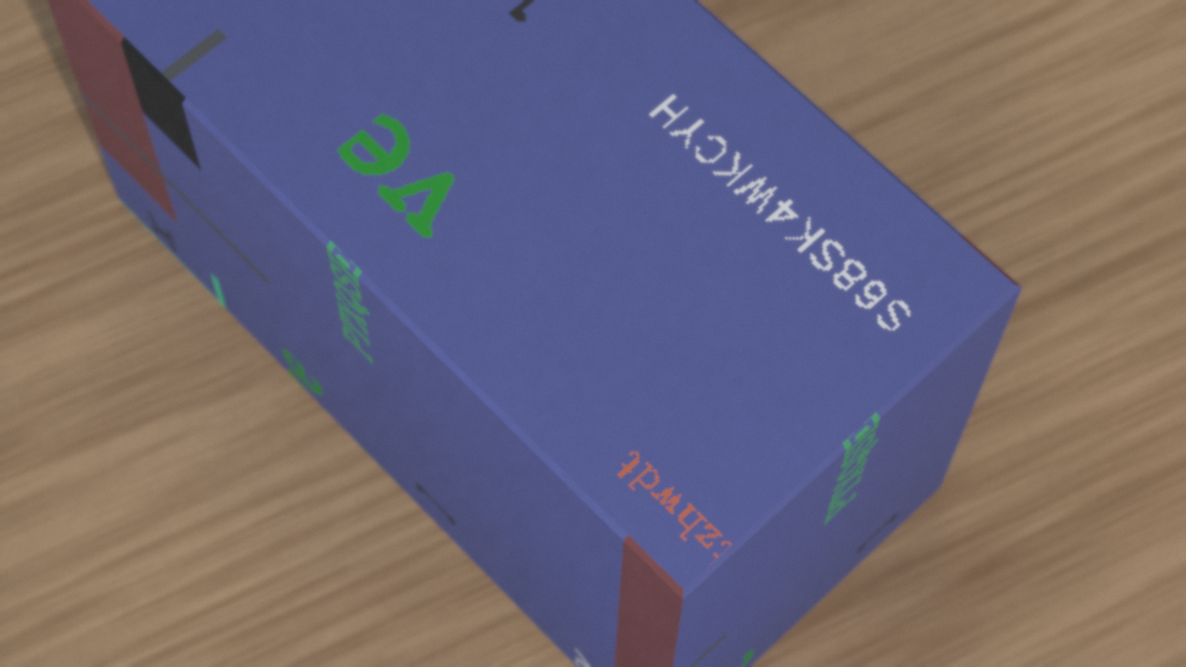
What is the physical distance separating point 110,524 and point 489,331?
97 millimetres

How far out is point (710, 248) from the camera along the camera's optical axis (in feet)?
1.03

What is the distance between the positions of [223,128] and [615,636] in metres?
0.09

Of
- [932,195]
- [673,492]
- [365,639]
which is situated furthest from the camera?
[932,195]

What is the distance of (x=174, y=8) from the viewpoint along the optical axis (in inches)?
12.90

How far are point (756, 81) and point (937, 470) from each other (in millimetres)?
75

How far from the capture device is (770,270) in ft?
1.02

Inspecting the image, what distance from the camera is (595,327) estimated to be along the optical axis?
0.31 metres

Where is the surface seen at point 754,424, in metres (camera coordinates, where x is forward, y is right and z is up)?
(0.303, 0.020, -0.012)

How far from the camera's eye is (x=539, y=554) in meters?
0.34

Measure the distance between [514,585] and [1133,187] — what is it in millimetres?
127

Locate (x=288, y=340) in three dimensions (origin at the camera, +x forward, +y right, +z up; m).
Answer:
(0.370, -0.047, -0.001)

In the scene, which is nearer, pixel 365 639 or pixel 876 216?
pixel 876 216

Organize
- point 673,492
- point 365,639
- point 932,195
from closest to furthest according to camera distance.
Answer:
point 673,492
point 365,639
point 932,195

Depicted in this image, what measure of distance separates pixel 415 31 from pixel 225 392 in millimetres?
85

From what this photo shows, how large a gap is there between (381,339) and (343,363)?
0.03 meters

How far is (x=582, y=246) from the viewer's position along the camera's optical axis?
31.3 centimetres

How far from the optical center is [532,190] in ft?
1.04

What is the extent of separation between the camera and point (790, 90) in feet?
1.06

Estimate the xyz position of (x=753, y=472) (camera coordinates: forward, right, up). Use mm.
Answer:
(301, 20, -17)

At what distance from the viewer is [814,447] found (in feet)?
0.99

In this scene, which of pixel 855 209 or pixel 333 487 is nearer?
pixel 855 209
